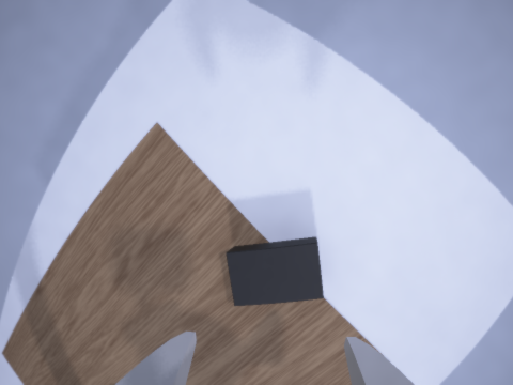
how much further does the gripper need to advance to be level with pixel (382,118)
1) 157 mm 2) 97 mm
1
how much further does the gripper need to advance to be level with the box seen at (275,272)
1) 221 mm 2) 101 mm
2
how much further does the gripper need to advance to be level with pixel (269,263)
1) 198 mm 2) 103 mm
2
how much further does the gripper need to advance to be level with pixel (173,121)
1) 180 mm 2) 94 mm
1
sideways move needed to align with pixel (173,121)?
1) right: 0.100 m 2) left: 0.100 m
2
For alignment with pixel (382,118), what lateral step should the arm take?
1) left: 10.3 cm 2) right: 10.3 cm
2
